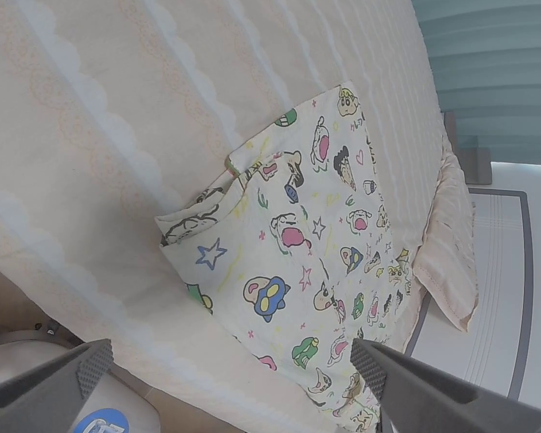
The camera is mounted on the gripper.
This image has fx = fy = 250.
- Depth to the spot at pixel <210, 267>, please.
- In this image, the depth of the spot at pixel <210, 267> is roughly 167 millimetres.
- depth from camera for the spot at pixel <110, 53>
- The spot at pixel <110, 53> is at a depth of 118 millimetres.
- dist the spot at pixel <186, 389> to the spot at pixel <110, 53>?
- The Euclidean distance from the spot at pixel <186, 389> to the spot at pixel <110, 53> measures 268 millimetres.
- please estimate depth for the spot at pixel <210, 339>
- From the lens, the spot at pixel <210, 339> is about 190 millimetres away.
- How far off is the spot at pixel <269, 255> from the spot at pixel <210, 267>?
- As the crow flies, the spot at pixel <210, 267> to the spot at pixel <269, 255> is 57 millimetres.
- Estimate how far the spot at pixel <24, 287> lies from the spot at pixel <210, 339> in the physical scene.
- The actual distance between the spot at pixel <210, 339> and the spot at pixel <24, 287> is close to 144 millimetres.
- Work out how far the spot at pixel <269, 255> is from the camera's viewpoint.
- The camera's distance to the spot at pixel <269, 255> comes out to 208 millimetres.
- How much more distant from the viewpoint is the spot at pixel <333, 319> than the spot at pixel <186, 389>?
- Behind the spot at pixel <186, 389>, at a greater camera distance, sits the spot at pixel <333, 319>, by 110 millimetres.
